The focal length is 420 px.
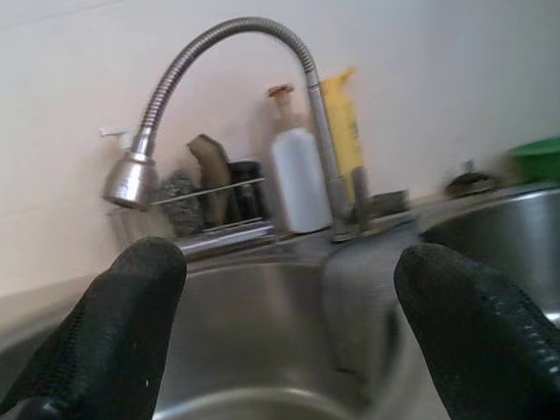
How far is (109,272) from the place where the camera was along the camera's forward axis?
0.262ft

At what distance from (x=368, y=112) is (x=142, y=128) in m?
0.34

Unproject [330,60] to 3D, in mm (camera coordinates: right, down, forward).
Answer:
(69, -206, 576)

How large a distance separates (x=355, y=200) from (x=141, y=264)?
382 mm

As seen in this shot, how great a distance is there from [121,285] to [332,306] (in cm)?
36.0

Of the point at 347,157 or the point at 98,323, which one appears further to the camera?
the point at 347,157

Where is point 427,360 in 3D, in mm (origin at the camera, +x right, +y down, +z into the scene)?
(32, 32, 90)

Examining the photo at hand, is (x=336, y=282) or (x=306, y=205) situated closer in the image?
(x=336, y=282)

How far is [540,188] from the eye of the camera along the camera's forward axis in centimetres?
53.3

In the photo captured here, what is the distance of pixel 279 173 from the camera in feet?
1.77

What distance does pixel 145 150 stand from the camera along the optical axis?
34.5cm

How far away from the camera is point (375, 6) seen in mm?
575

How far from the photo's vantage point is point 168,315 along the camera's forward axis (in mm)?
91

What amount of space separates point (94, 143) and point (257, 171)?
0.761ft

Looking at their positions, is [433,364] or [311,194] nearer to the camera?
[433,364]

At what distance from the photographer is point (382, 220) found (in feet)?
1.76

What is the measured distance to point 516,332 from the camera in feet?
0.21
